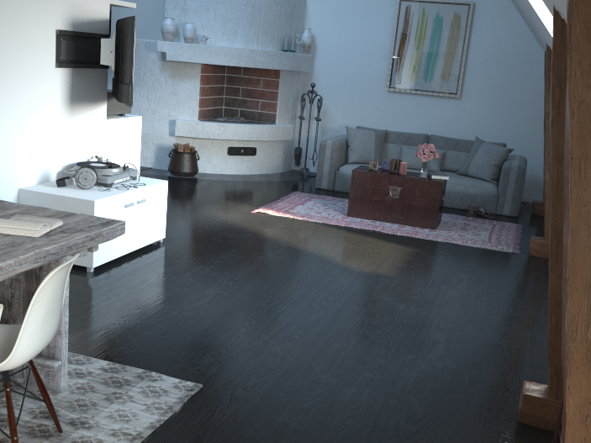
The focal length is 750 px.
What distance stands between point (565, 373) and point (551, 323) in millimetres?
2174

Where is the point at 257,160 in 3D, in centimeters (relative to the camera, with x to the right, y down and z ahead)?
(-50, -81, 995)

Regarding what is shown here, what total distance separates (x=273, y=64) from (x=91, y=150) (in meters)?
4.18

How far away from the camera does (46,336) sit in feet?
8.57

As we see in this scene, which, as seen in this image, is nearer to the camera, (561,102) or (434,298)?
(561,102)

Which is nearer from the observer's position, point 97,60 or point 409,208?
point 97,60

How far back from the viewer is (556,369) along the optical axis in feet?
11.1

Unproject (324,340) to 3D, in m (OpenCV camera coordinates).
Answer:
(0.16, 0.68, 4.26)

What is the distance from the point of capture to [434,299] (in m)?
5.22

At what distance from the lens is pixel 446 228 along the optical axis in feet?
25.1

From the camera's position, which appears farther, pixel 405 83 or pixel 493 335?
pixel 405 83

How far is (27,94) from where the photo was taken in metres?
5.08

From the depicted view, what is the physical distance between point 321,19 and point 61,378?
7.82 meters

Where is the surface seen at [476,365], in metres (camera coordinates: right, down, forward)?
(1.00, 0.79, 4.11)

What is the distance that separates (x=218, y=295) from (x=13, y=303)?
5.77ft

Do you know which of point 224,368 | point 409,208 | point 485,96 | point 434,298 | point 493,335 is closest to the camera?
point 224,368

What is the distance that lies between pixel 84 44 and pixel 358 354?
3.20 meters

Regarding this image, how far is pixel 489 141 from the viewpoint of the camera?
32.1ft

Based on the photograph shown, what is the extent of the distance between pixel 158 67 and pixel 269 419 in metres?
7.03

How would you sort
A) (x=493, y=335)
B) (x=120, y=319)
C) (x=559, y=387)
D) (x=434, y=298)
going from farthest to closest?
(x=434, y=298) → (x=493, y=335) → (x=120, y=319) → (x=559, y=387)

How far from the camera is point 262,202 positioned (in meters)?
8.10

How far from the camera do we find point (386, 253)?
6388 millimetres

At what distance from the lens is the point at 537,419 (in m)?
3.43
